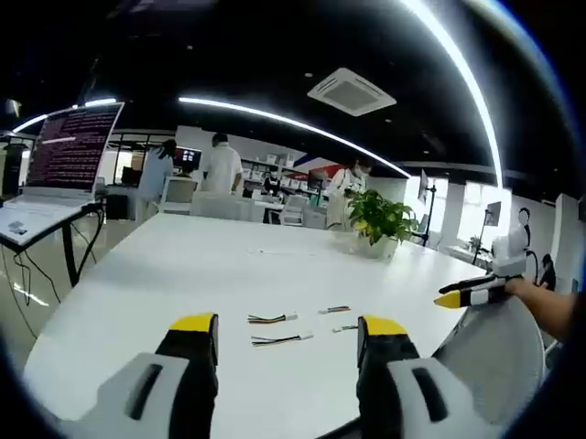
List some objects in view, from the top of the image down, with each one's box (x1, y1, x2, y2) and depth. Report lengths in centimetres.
ceiling air conditioner: [308, 68, 396, 116], 213.2 cm
black monitor: [173, 146, 201, 170], 279.6 cm
black monitor: [418, 170, 429, 205], 185.6 cm
black monitor: [308, 170, 328, 190], 475.0 cm
white chair: [158, 177, 197, 214], 195.6 cm
green potted plant: [349, 190, 418, 258], 83.4 cm
white chair: [190, 192, 254, 221], 120.3 cm
white chair: [279, 195, 309, 227], 319.4 cm
small wire connector cable: [248, 314, 298, 324], 30.2 cm
small wire connector cable: [251, 332, 313, 347], 25.1 cm

